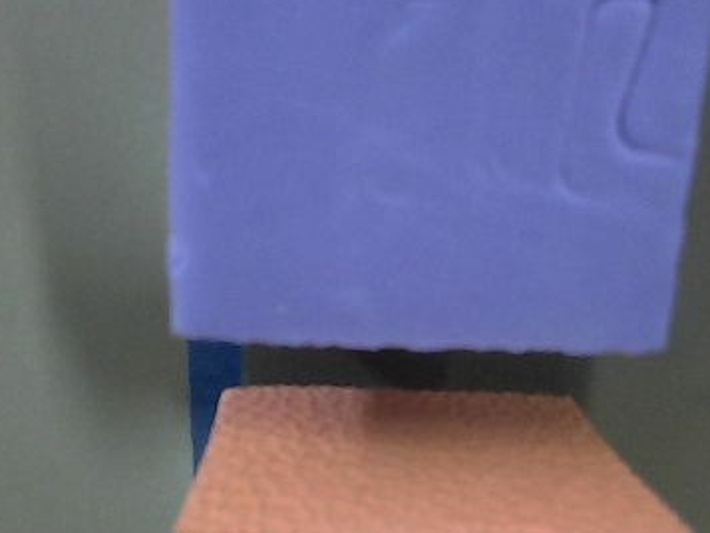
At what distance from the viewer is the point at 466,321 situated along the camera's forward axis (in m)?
0.108

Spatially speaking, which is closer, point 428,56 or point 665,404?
point 428,56

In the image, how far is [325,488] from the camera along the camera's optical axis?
0.379ft

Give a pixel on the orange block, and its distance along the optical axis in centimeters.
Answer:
[428, 528], 10.7 centimeters

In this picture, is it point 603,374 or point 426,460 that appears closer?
point 426,460

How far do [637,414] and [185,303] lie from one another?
0.102 metres

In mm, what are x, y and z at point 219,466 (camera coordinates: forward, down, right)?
(121, 26, -18)

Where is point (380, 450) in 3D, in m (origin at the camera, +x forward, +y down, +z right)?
(0.129, 0.026, 0.004)

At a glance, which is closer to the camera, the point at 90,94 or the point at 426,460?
the point at 426,460

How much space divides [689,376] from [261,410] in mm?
83

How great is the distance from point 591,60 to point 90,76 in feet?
0.312

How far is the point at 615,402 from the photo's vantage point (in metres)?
0.175

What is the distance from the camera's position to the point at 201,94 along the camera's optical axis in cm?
10.2

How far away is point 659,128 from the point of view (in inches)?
4.12

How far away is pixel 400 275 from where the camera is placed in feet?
0.351

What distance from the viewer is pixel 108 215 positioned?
0.169m

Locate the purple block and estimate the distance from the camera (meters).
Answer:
(450,90), 0.103 meters

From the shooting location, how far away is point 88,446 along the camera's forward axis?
177 mm

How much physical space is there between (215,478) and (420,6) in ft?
0.204
